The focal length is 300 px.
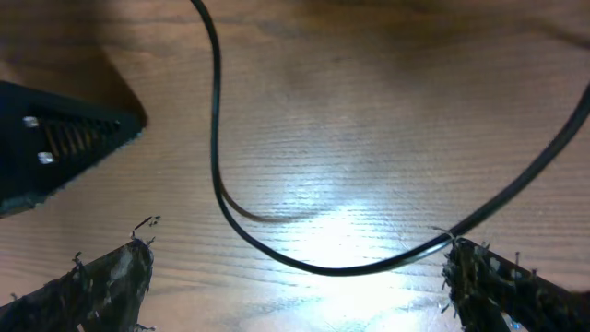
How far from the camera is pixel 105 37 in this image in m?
0.215

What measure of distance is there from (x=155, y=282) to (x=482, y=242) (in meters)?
0.254

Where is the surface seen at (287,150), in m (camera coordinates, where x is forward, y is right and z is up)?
(0.205, -0.003, 0.010)

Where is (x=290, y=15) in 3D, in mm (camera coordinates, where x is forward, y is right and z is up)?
(185, -1, 93)

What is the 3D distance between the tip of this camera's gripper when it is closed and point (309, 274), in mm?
136

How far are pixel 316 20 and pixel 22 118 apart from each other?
0.571 ft

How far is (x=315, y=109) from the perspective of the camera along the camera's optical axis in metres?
0.195

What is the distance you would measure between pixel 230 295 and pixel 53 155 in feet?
0.521

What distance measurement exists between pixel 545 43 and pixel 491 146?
6.0cm

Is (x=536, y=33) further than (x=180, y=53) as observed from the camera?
No

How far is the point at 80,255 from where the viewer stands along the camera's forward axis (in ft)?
0.879

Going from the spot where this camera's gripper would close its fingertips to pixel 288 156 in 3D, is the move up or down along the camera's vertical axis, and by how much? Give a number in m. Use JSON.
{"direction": "up", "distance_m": 0.041}

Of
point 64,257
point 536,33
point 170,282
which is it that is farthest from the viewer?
point 64,257

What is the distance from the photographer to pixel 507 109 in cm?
17.1

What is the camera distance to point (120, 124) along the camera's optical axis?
0.204 metres

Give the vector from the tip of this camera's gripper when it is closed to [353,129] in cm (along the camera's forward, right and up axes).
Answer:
(9.8, 4.0, 5.7)

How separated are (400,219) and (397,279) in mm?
45

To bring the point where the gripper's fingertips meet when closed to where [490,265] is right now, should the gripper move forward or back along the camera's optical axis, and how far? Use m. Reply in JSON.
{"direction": "back", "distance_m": 0.018}

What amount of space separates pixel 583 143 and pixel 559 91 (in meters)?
0.033

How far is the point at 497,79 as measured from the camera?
16.9cm

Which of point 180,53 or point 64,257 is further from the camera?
point 64,257

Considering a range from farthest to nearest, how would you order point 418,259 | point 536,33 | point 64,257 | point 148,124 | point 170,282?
point 64,257 > point 170,282 > point 148,124 > point 418,259 > point 536,33

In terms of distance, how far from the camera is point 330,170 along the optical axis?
20.2 cm

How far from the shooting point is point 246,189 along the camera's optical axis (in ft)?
0.715

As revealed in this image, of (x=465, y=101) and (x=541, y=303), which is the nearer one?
(x=541, y=303)

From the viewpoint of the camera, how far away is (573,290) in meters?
0.186

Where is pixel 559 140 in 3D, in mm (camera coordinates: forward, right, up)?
(169, 153, 14)
